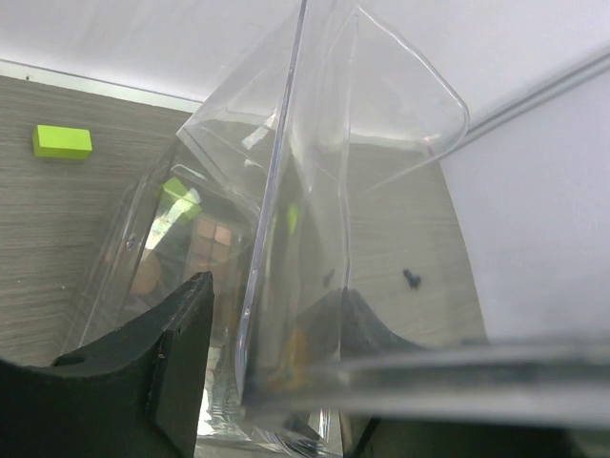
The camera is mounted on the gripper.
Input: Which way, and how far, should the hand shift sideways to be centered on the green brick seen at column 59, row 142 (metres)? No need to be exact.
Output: left: 0.21
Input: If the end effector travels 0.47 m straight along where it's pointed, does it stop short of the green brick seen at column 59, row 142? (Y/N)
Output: N
